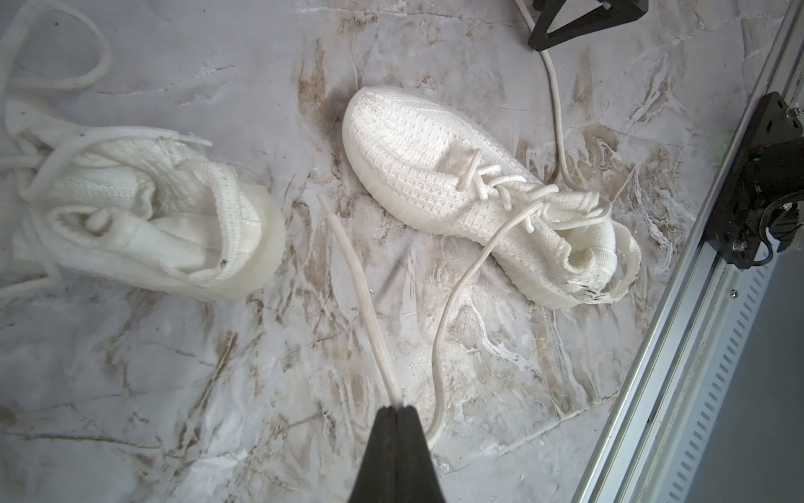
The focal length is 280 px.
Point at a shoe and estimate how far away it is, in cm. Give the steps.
Position in the image: (436, 172)
Endpoints: (344, 119), (629, 284)
Size in the image = sqrt((629 - 344)**2 + (284 - 119)**2) = 329 px
Physical size ~ 22.7 cm
Depth = focal length * physical size / size in the image = 280 * 22.7 / 329 = 19.3 cm
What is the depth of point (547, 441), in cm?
25.8
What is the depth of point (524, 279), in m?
0.225
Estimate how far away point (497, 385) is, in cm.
24.6
